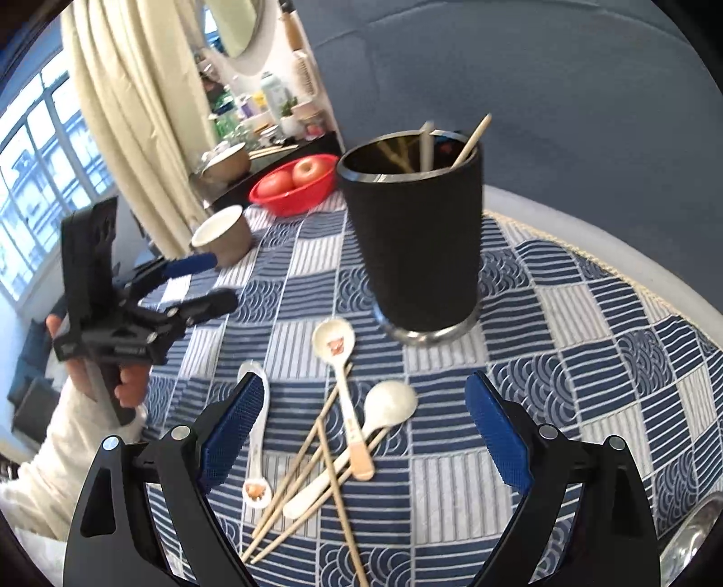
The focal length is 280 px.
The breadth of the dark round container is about 9.1 centimeters.
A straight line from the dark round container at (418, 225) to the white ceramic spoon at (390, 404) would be 13.8 centimeters long.
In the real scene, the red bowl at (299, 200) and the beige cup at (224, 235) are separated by 14.2 centimeters, point to point.
